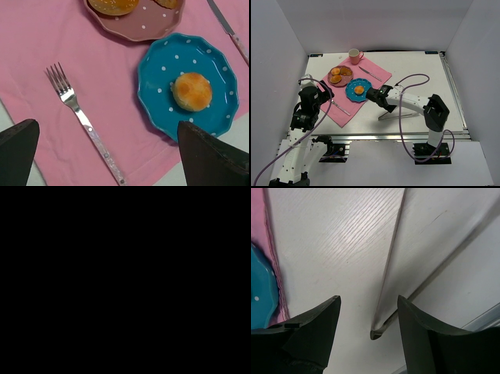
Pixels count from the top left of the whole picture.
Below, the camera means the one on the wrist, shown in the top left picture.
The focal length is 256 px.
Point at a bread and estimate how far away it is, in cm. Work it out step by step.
Pixel: (192, 91)
Opposite edges: (171, 92), (212, 92)
Apparent span = 212 − 171 = 41 px
Real span ≈ 6.6 cm
Distance from the camera = focal length × real span ÷ apparent span = 256 × 6.6 ÷ 41 = 41.2 cm
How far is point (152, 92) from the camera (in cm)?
42.6
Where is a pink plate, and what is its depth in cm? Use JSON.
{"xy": [147, 23], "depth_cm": 45.3}
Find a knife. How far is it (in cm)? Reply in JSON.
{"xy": [231, 36], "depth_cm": 51.0}
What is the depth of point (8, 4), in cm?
39.4
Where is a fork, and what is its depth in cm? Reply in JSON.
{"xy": [88, 127], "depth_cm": 38.7}
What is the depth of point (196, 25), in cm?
49.0
